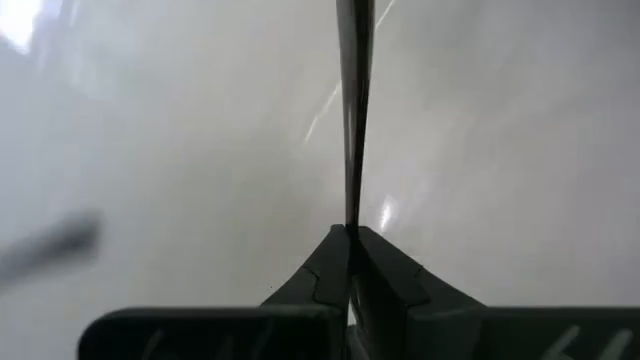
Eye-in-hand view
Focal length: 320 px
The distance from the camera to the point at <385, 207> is 19.3 cm.
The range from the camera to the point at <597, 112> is 20.1 cm.
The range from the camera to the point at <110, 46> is 19.2 cm.
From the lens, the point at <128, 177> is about 18.9 cm away.
